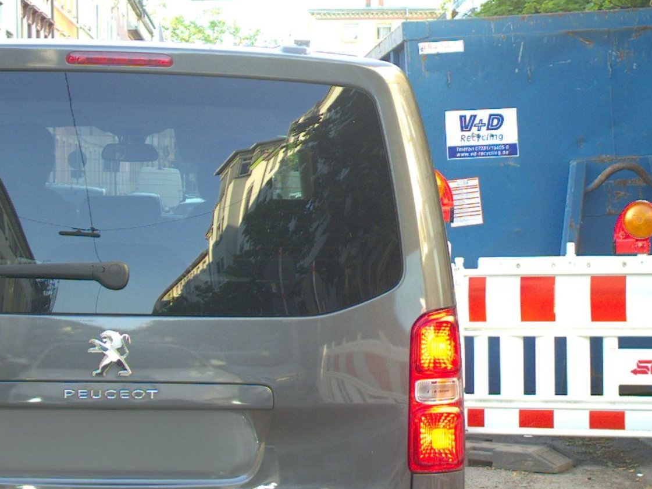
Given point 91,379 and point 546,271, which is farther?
point 546,271

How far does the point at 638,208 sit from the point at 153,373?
789cm

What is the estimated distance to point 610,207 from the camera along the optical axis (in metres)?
12.3

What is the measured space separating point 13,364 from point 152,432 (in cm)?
38

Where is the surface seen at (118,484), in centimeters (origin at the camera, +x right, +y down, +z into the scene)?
(-50, 57, 479)

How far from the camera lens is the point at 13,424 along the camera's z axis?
479cm

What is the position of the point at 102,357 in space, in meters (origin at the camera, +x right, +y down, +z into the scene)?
(-0.53, 0.27, 4.79)

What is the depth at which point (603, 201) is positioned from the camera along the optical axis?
486 inches

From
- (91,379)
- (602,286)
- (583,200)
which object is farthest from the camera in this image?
(583,200)

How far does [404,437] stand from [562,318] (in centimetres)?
618

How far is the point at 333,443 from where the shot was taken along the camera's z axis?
15.9ft

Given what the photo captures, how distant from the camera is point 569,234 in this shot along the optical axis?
12179mm

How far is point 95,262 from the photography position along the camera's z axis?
4.86m

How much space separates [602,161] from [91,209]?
7.81 m

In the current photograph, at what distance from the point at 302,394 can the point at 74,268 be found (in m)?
0.63

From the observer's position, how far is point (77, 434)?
485cm

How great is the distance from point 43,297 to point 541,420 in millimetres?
6521

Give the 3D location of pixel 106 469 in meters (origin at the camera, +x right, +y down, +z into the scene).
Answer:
(-0.53, 0.54, 4.81)

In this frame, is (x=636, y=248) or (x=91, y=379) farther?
(x=636, y=248)

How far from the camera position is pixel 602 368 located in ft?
40.5

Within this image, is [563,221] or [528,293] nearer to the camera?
[528,293]

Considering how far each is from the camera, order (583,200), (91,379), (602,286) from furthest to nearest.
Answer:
(583,200), (602,286), (91,379)

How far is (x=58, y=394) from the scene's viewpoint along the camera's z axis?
4780 millimetres
